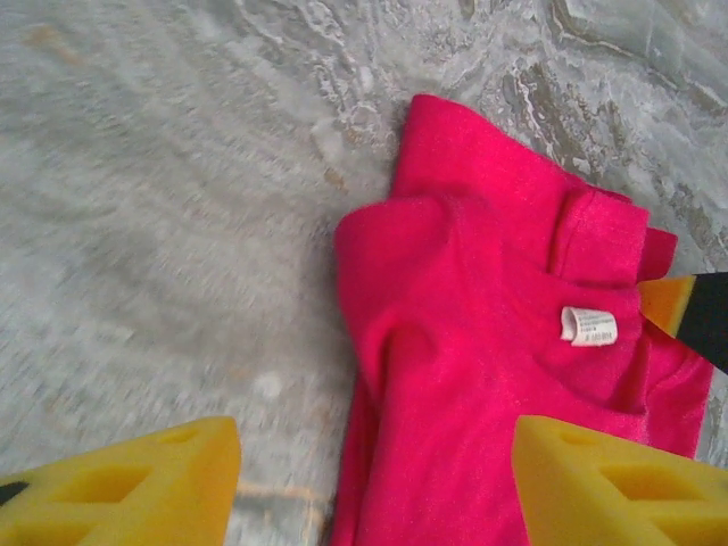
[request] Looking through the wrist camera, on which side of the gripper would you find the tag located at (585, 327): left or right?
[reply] right
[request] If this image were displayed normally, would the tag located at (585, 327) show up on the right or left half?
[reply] right
